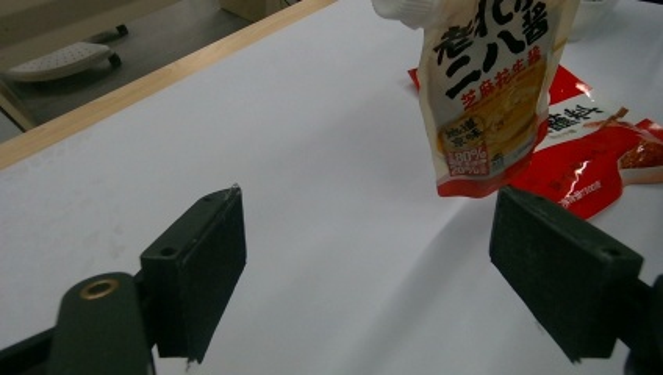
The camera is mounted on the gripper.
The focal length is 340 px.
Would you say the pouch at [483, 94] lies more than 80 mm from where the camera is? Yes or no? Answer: Yes
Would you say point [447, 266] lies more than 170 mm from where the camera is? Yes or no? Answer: Yes
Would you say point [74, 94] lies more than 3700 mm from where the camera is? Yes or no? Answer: No
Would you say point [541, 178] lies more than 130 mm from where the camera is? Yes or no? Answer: Yes
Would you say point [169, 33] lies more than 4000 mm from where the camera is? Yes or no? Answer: No
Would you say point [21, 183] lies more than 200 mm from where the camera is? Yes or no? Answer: Yes
